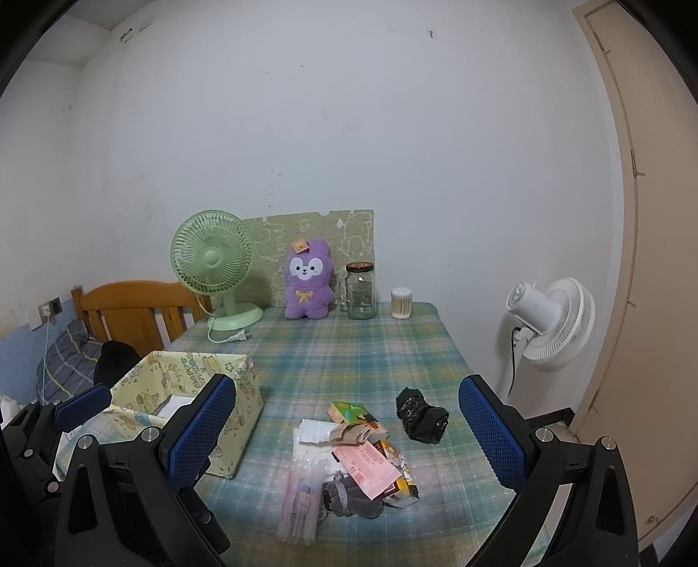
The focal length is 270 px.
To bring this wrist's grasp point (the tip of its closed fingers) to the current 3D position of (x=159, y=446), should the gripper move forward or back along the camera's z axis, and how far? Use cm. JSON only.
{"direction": "back", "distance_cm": 7.1}

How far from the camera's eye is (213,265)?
587mm

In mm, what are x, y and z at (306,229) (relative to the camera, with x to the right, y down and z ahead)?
(-117, -206, 764)

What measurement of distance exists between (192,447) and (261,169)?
800 millimetres

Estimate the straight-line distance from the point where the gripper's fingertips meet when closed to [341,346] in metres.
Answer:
0.46

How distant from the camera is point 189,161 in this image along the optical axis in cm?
69.4

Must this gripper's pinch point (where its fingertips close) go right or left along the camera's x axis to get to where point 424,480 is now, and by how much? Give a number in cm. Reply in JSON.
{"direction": "right", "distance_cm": 9.0}

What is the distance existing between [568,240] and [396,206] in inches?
26.06

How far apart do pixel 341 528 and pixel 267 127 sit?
0.91 metres

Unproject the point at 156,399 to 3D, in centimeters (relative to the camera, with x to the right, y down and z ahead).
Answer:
(-32.3, 16.9, 35.0)

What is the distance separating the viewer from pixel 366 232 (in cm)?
75.9

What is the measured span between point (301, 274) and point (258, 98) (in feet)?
1.91

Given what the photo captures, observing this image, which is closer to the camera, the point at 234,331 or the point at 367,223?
the point at 234,331

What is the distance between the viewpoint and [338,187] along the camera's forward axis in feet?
2.36

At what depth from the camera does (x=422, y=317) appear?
0.70m

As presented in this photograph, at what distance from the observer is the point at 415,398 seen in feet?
1.18

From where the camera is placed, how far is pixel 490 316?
0.82m

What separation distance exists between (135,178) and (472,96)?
1.21m

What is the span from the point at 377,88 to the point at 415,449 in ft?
2.86

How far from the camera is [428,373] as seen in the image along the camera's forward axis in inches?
18.16

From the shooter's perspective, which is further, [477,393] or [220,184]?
[220,184]

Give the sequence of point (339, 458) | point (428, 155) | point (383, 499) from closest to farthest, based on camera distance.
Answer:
point (383, 499), point (339, 458), point (428, 155)

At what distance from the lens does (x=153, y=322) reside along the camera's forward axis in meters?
0.88

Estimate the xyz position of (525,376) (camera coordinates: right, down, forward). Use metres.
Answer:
(0.737, 0.314, 0.901)

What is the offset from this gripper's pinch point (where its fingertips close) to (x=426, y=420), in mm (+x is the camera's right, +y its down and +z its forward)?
(101, 118, 180)

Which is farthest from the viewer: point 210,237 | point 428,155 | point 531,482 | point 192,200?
point 192,200
